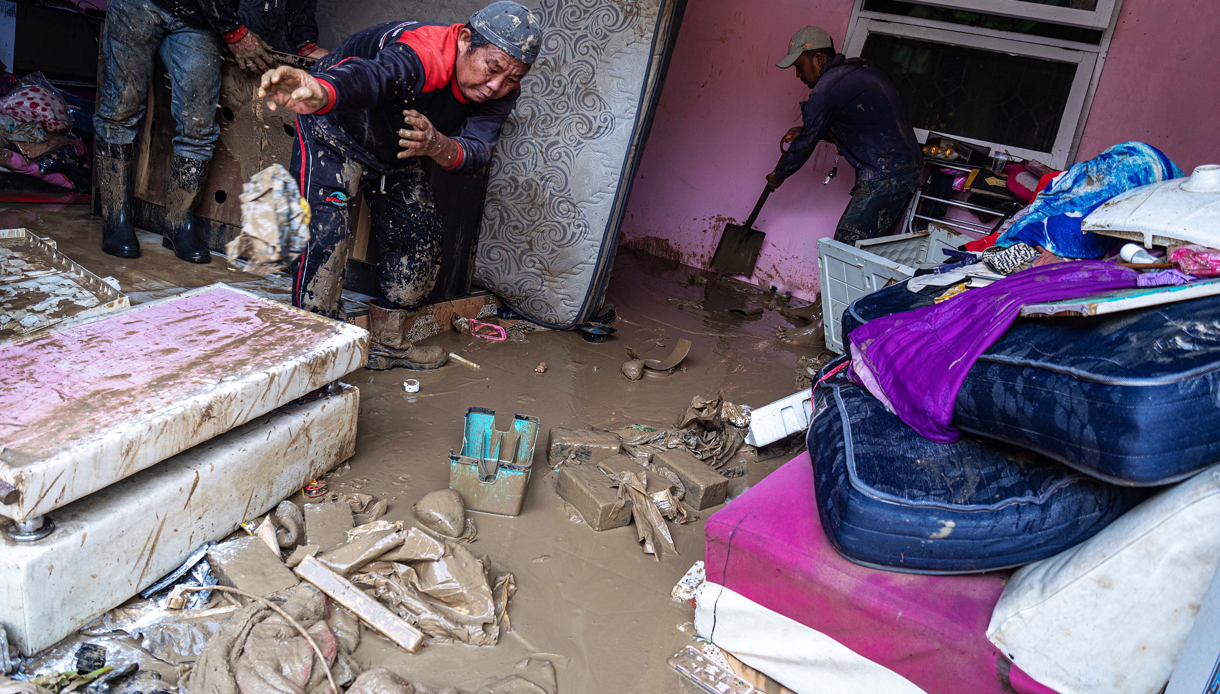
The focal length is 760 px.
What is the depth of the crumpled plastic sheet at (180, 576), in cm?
173.2
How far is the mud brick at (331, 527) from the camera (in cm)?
195.6
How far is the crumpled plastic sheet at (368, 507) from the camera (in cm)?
209.8
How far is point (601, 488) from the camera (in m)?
2.223
